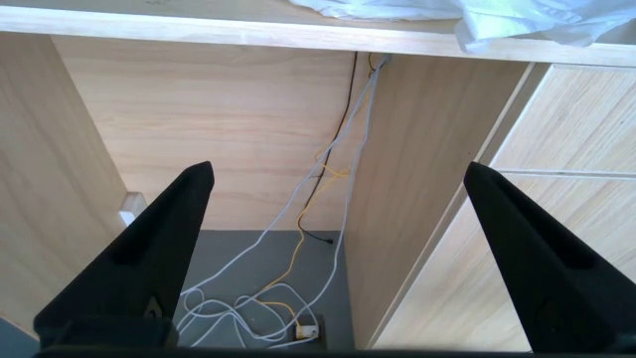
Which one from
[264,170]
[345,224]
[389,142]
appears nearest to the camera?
[389,142]

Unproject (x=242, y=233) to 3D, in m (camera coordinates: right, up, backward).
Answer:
(-0.266, -0.154, -1.215)

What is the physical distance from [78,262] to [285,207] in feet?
1.96

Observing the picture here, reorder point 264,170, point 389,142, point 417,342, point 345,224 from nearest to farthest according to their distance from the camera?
point 389,142 < point 417,342 < point 264,170 < point 345,224

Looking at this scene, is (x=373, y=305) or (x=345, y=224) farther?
(x=345, y=224)

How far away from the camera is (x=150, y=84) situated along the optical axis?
0.81 m

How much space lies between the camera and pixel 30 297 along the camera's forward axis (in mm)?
715

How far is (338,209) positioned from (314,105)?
417mm

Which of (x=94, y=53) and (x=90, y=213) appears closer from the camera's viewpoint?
(x=94, y=53)

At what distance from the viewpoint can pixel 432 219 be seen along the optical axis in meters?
0.50

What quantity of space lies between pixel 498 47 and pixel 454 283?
43.9cm

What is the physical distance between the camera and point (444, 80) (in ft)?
1.54

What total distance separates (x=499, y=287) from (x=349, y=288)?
58.3cm

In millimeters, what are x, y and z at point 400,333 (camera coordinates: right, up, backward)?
(196, -325, -760)

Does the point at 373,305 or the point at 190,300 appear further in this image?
the point at 190,300

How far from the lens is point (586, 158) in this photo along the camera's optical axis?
367 millimetres

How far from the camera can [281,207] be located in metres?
1.16

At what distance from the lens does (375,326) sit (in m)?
0.81

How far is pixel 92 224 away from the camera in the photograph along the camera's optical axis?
89.7cm

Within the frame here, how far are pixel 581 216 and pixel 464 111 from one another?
22.7 cm

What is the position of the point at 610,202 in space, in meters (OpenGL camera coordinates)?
(0.386, -0.013, -0.431)

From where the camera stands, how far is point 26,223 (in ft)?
2.23

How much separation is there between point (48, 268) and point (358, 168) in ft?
2.64
